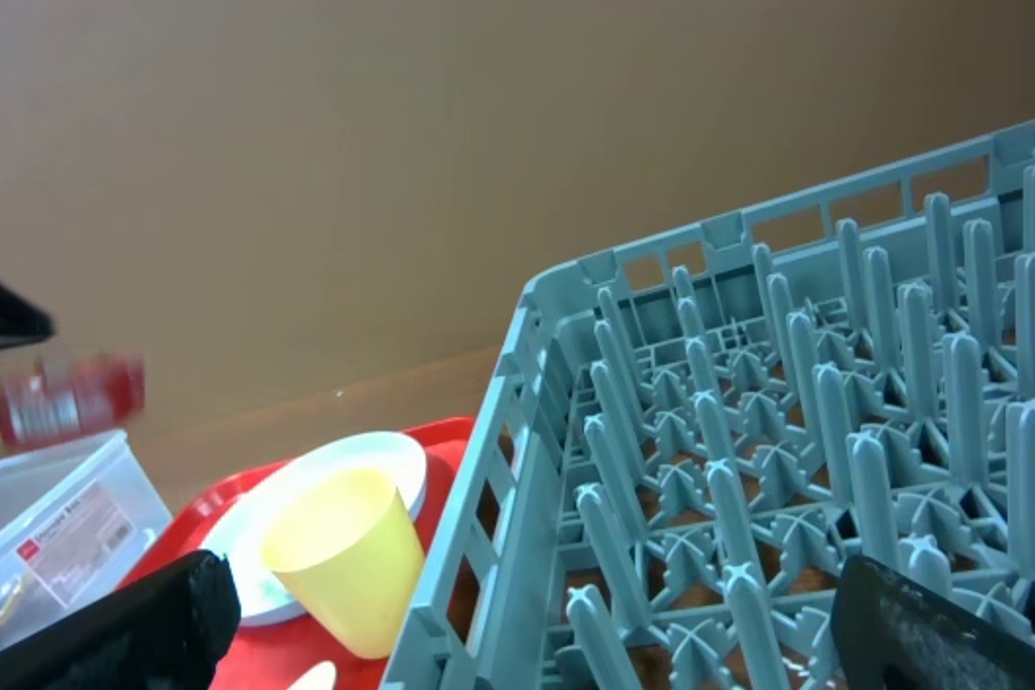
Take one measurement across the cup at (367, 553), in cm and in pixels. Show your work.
Actual size ≈ 6.5 cm
Opposite edges: (307, 608), (409, 516)
Size in pixels = √((409 − 307)² + (608 − 516)²) = 137 px
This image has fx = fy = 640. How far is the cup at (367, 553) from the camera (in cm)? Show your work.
Distance = focal length × actual size / size in pixels = 640 × 6.5 / 137 = 30.4 cm
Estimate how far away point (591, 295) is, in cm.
49.0
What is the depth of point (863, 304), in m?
0.41
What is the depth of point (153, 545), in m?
0.52
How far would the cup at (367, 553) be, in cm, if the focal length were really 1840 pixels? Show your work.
Distance = focal length × actual size / size in pixels = 1840 × 6.5 / 137 = 87.3 cm
